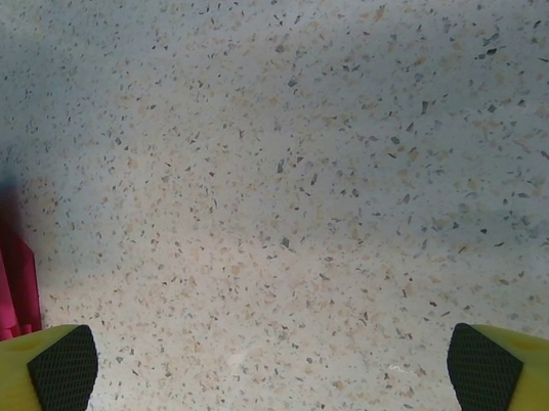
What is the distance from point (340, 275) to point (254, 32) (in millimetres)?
114

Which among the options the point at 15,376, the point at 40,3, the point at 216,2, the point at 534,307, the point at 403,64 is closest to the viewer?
the point at 15,376

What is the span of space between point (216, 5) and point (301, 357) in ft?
0.542

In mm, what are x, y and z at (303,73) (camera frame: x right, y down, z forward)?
(12, -56, 169)

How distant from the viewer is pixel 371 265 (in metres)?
0.152

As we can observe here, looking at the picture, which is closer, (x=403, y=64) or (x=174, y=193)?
(x=403, y=64)

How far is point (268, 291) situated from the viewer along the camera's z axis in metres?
0.169

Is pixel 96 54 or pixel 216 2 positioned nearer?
pixel 216 2

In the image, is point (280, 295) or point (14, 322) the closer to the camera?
point (280, 295)

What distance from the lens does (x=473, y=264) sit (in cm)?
13.7

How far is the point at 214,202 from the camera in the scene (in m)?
0.184

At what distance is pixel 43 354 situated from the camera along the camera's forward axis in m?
0.075

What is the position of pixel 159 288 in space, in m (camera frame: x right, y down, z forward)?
(-0.056, 0.041, 0.195)

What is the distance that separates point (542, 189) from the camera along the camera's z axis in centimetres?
13.0

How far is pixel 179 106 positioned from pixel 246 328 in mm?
110

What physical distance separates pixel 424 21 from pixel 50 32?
224 millimetres

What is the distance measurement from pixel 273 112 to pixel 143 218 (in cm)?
8.6

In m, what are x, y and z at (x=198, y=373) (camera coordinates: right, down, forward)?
(-0.035, 0.076, 0.182)

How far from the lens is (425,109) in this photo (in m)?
0.147

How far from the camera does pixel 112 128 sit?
0.216 meters

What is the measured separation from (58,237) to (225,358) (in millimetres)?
126

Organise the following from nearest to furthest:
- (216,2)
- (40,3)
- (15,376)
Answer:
(15,376) < (216,2) < (40,3)

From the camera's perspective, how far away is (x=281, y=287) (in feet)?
0.547
